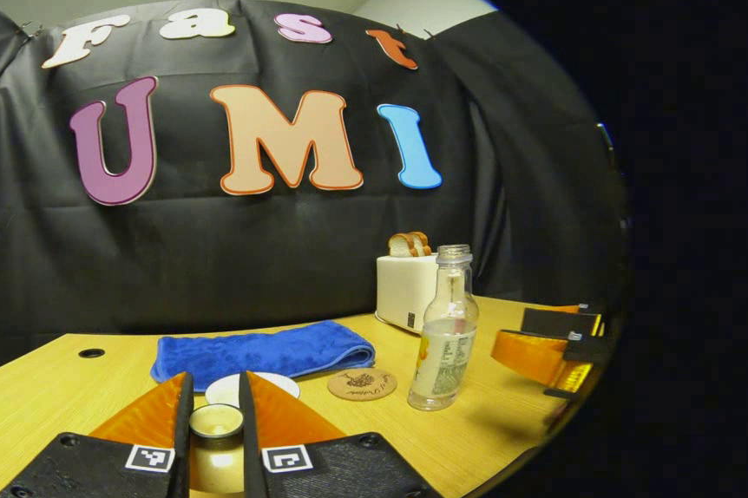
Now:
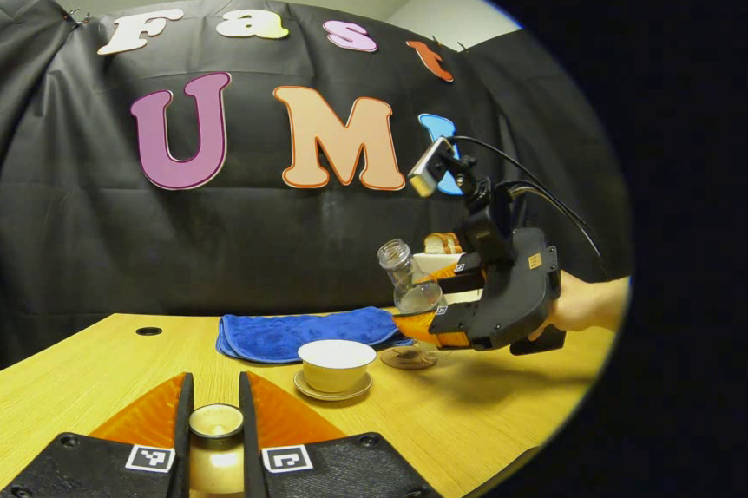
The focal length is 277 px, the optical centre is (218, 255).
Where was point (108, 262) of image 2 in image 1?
[54, 283]
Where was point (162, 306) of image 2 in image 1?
[114, 324]
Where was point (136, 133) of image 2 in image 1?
[75, 147]
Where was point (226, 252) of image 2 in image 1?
[168, 267]
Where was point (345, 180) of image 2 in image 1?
[293, 182]
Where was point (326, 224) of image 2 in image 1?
[274, 231]
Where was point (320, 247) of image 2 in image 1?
[269, 257]
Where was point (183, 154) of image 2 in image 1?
[118, 167]
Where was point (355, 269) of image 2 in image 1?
[310, 278]
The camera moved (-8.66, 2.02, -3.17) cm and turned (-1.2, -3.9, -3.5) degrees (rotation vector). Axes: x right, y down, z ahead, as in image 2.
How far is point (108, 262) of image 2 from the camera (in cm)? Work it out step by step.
Match in image 1: (54, 283)
Lens distortion: too large to triangulate
Estimated depth ≈ 62.7 cm
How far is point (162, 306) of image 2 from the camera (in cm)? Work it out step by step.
Match in image 1: (114, 324)
Lens distortion: too large to triangulate
Estimated depth ≈ 63.7 cm
